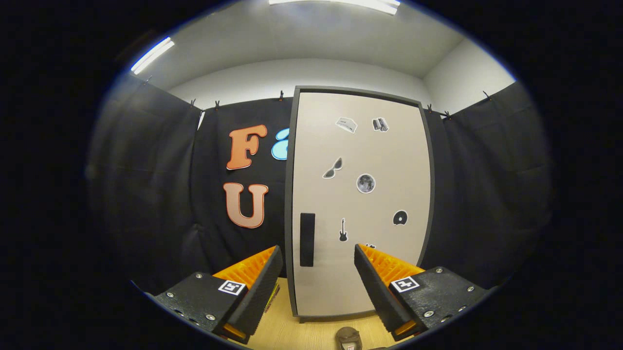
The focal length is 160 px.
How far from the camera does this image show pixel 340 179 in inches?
13.07

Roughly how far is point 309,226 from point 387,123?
0.334 m

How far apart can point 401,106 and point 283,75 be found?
4.430 ft

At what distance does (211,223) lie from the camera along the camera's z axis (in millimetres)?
892

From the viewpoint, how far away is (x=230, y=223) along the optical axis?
2.877 ft

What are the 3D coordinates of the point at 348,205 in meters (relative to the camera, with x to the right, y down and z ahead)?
(0.067, 0.059, 0.327)

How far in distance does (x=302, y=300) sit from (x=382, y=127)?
1.811 feet

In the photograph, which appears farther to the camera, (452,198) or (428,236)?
(452,198)

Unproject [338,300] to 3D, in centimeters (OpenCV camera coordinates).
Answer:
(6.0, 36.7, 30.8)

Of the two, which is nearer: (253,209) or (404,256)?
(404,256)

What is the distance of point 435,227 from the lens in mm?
826

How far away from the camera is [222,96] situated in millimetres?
1155

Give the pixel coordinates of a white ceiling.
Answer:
[317,33]

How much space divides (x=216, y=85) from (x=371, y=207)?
1.996m

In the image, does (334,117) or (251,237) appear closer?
(334,117)

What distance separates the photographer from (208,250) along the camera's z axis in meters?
0.855

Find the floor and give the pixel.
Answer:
(301, 330)

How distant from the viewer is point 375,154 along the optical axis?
0.339 meters

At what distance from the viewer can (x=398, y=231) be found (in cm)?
32.5
